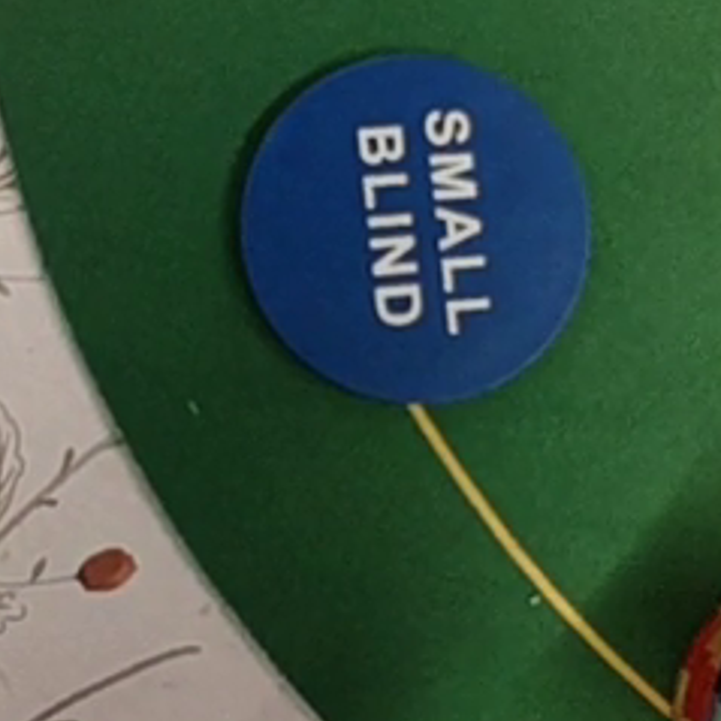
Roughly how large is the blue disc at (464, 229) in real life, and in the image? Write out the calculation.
True span ≈ 4.8 cm
Edges: (242, 229), (589, 229)
Span in pixels = 589 - 242 = 347 px
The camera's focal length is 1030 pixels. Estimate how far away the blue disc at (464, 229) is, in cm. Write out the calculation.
Distance from the camera = focal length × true span / span in pixels = 1030 × 4.8 / 347 = 14.2 cm
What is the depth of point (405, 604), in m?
0.139
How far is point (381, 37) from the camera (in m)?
0.142
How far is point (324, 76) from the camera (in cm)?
13.8
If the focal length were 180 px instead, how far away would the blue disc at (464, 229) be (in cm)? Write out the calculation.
Distance from the camera = focal length × true span / span in pixels = 180 × 4.8 / 347 = 2.5 cm
